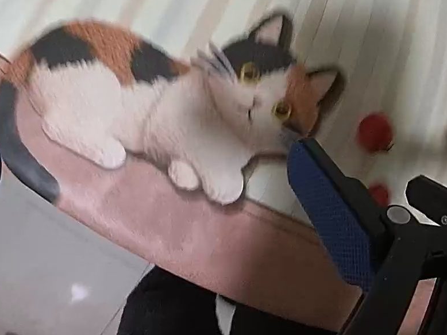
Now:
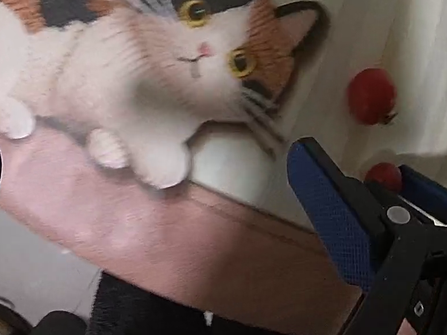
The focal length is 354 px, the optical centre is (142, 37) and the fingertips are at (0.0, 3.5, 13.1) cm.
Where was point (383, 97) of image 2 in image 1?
[384, 133]
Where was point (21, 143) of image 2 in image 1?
[113, 171]
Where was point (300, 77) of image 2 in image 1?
[323, 120]
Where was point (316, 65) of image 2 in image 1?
[335, 112]
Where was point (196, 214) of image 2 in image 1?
[248, 223]
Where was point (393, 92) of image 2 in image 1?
[392, 130]
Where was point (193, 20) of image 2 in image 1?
[247, 79]
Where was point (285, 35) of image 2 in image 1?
[313, 91]
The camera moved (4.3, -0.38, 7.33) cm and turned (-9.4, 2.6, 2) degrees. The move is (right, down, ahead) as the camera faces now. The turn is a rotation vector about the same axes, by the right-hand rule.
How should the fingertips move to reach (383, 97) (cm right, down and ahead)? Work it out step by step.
In image 1: (384, 133)
Lens distortion: too large to triangulate
Depth ≈ 16.0 cm
Right of the camera ≈ 13.3 cm
Down from the camera ≈ 3.3 cm
From the fingertips = (right, down, depth) − fingertips = (13.3, 3.3, 16.0) − (0.0, 3.5, 13.1) = (13.3, -0.2, 2.9) cm
Would the fingertips close on that exact spot? no
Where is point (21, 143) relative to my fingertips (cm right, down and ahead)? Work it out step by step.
In image 1: (113, 171)
Lens distortion: too large to triangulate
Depth ≈ 20.6 cm
Right of the camera ≈ -7.6 cm
Down from the camera ≈ 6.7 cm
From the fingertips = (right, down, depth) − fingertips = (-7.6, 6.7, 20.6) − (0.0, 3.5, 13.1) = (-7.6, 3.2, 7.5) cm
Would the fingertips close on that exact spot? no
